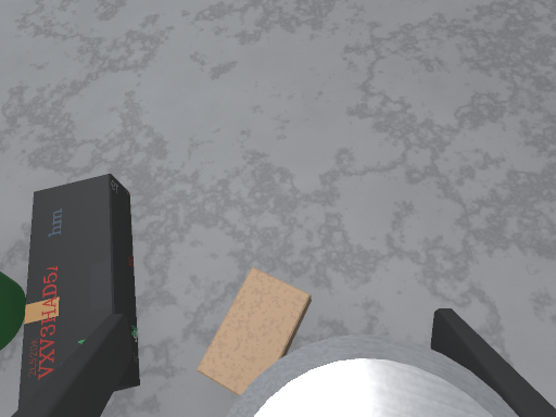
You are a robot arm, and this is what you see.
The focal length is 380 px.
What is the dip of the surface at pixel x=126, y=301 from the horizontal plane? 90 degrees
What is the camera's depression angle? 65 degrees
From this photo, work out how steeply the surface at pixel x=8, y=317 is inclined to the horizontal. 80 degrees
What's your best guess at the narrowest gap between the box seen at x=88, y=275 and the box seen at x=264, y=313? 3.3 centimetres
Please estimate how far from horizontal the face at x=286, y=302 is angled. 0 degrees
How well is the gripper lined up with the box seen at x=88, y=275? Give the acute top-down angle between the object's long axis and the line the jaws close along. 79 degrees
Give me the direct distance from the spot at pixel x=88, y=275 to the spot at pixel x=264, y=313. 8.8 centimetres
